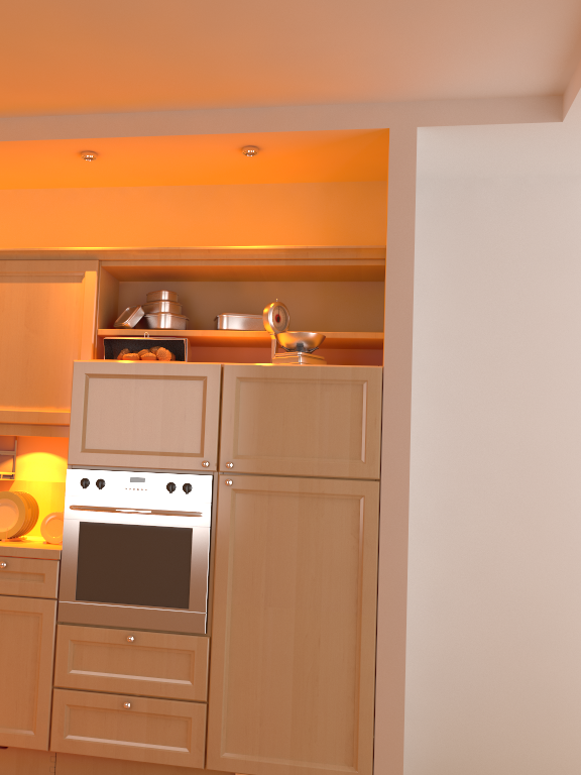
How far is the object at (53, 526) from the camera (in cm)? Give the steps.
Opposite edges: (52, 512), (52, 544)
Actual span ≈ 13.2 cm
Span in pixels = 544 - 512 = 32 px
Focal length ≈ 890 px
Depth = focal length * actual span / span in pixels = 890 * 13.2 / 32 = 367.1 cm
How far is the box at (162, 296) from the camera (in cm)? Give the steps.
Opposite edges: (146, 296), (177, 296)
Actual span ≈ 14.0 cm
Span in pixels = 177 - 146 = 31 px
Depth = focal length * actual span / span in pixels = 890 * 14.0 / 31 = 401.9 cm
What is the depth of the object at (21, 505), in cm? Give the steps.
Opposite edges: (20, 491), (19, 537)
Actual span ≈ 19.5 cm
Span in pixels = sqrt((20 - 19)^2 + (537 - 491)^2) = 46 px
Depth = focal length * actual span / span in pixels = 890 * 19.5 / 46 = 377.3 cm
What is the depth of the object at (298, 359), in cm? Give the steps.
Opposite edges: (272, 358), (324, 358)
Actual span ≈ 20.3 cm
Span in pixels = 324 - 272 = 52 px
Depth = focal length * actual span / span in pixels = 890 * 20.3 / 52 = 347.4 cm
